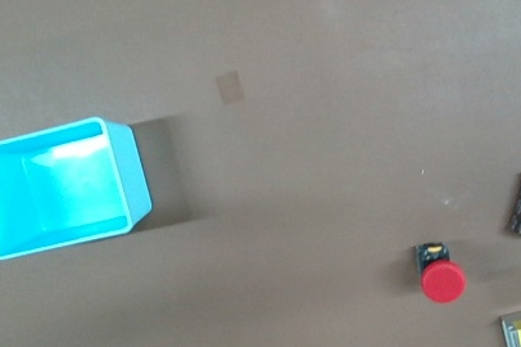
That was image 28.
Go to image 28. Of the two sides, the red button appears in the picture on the right.
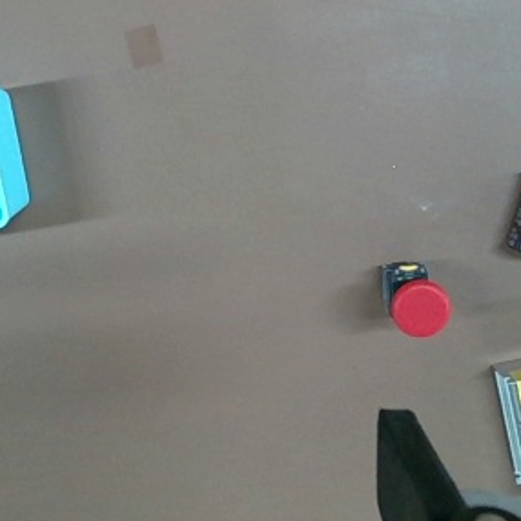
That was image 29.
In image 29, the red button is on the right.
